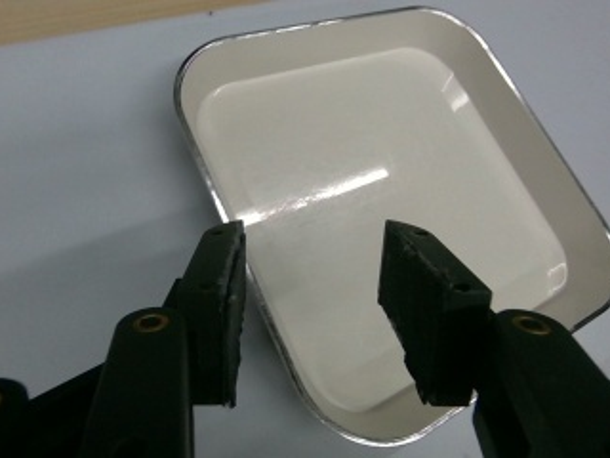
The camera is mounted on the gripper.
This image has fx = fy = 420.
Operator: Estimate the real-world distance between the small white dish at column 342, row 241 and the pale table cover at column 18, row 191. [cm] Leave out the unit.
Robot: 12.0
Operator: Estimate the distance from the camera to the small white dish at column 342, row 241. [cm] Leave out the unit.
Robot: 16.8
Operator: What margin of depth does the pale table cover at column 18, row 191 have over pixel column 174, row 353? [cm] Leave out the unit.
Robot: 7.5
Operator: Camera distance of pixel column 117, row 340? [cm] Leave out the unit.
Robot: 6.3
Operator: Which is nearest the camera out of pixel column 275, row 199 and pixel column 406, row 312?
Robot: pixel column 406, row 312
